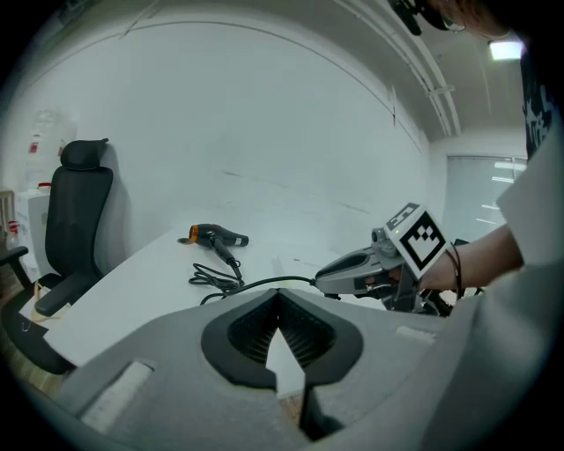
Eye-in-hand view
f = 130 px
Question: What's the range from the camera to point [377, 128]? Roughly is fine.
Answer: 0.83 m

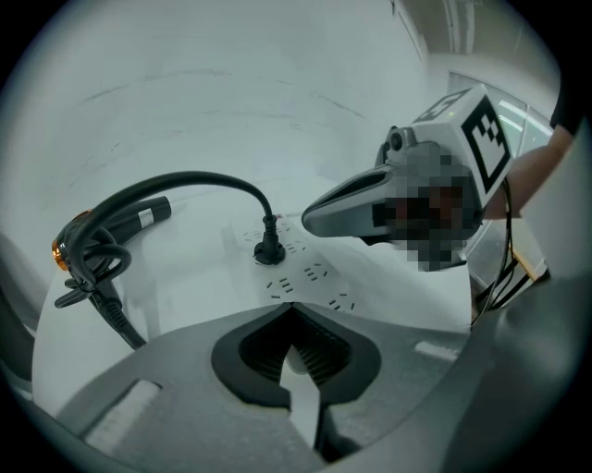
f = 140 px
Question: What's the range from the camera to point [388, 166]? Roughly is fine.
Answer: 0.11 m

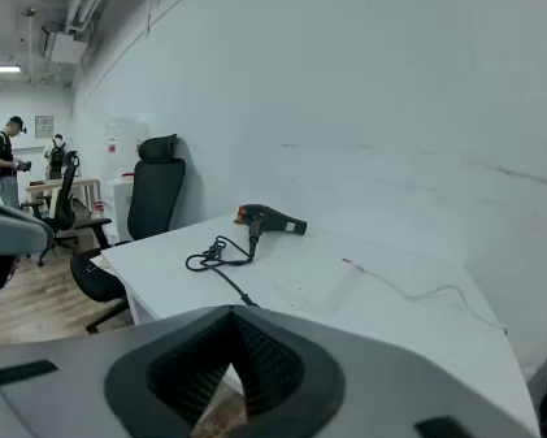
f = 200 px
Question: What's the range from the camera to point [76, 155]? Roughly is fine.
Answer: 1.44 m

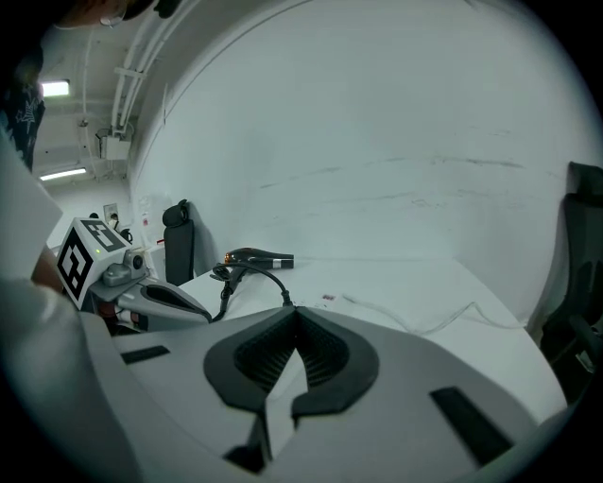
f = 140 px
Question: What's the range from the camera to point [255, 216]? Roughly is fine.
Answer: 0.61 m

